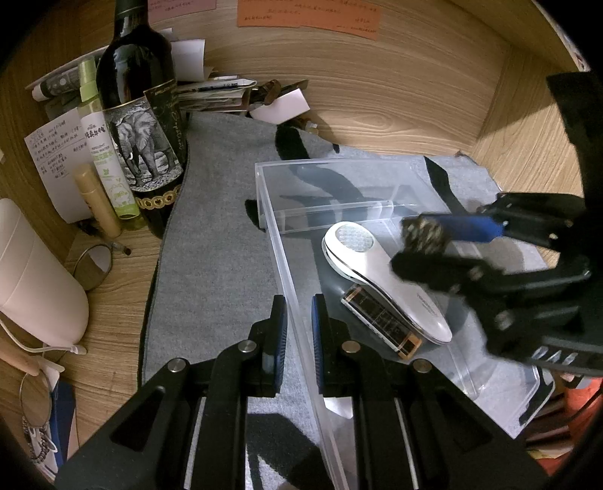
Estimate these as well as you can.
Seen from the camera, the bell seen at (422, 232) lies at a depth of 11.7 centimetres.
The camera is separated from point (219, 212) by 24.5 centimetres.
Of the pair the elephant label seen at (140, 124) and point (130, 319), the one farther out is point (130, 319).
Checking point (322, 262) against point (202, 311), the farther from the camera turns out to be point (322, 262).
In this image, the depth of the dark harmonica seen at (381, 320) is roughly 17.4 centimetres.
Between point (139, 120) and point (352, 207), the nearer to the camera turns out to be point (139, 120).
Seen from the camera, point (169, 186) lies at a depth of 18.6 centimetres.
